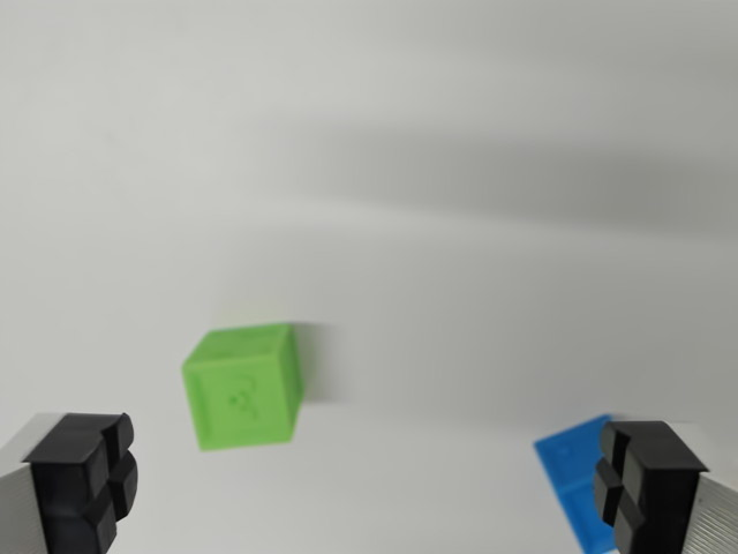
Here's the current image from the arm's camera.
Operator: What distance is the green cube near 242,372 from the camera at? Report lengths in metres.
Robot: 0.326 metres
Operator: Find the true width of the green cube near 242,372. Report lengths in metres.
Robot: 0.069 metres
